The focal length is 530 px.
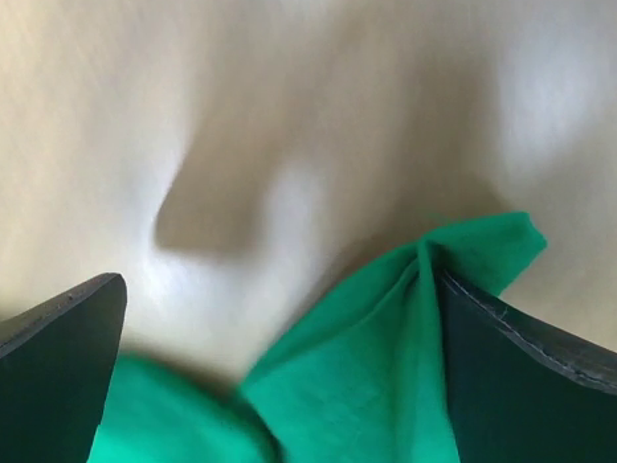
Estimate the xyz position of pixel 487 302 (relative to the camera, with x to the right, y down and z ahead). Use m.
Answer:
(0.039, 0.016, 0.116)

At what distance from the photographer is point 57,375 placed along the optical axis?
0.350 ft

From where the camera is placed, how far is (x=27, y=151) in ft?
0.52

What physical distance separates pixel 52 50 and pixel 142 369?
107mm

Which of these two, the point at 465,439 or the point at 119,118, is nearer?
the point at 465,439

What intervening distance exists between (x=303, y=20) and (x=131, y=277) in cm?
9.7

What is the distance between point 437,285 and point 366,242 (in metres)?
0.02

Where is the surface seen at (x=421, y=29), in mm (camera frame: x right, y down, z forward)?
(28, -49, 127)

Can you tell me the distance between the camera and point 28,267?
176 millimetres

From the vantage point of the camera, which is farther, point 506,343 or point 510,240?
point 510,240

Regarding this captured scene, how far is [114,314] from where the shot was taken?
0.14 meters

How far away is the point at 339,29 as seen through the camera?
130mm

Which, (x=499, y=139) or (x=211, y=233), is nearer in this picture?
(x=499, y=139)

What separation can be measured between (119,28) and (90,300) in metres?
0.07

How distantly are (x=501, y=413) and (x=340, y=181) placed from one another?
0.07 meters

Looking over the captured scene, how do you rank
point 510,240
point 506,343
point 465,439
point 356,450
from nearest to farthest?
point 506,343, point 465,439, point 510,240, point 356,450

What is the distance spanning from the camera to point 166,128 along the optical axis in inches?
5.83

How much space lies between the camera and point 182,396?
0.590 ft

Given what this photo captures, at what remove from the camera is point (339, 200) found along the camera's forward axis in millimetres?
148

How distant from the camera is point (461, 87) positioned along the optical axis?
13.1 centimetres

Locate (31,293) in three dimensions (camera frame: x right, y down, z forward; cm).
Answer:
(-9.8, 2.2, 18.0)

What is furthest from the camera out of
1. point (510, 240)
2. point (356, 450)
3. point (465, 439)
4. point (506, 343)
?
point (356, 450)
